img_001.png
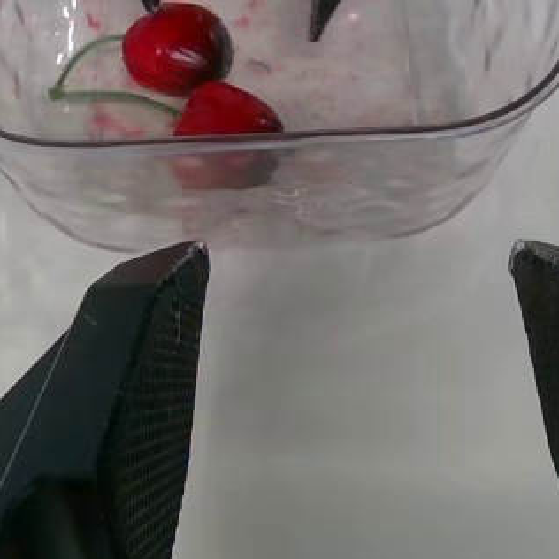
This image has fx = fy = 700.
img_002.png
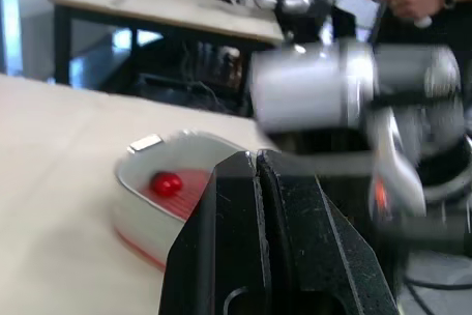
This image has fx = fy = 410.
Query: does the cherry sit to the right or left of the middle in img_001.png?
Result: left
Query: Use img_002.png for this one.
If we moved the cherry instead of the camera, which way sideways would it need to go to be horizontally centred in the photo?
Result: right
